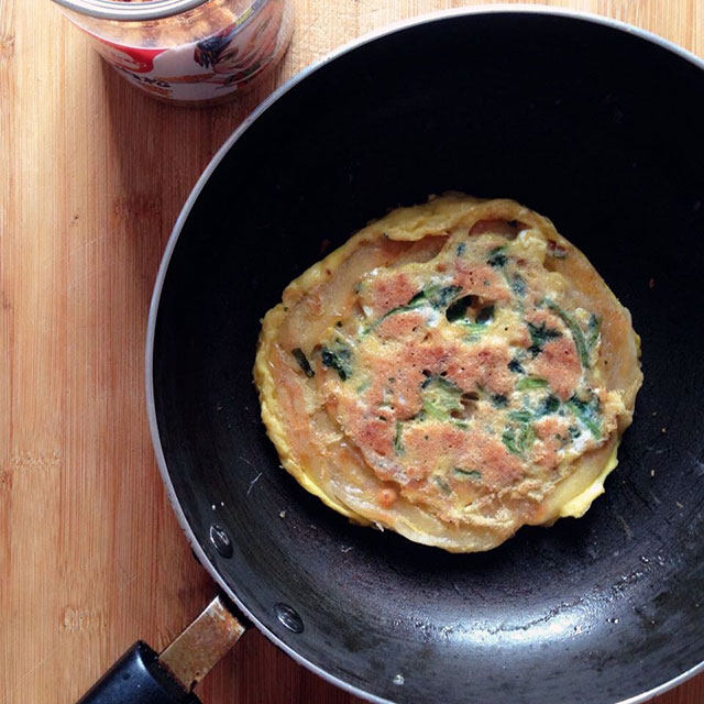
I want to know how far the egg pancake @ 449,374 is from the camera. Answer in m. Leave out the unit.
0.538
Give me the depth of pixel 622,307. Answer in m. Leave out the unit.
0.546
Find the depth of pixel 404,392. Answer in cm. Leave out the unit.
53.9
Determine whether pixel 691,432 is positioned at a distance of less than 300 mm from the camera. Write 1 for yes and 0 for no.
0
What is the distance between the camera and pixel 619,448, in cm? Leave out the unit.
55.6
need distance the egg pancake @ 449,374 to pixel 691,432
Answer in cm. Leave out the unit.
10.6
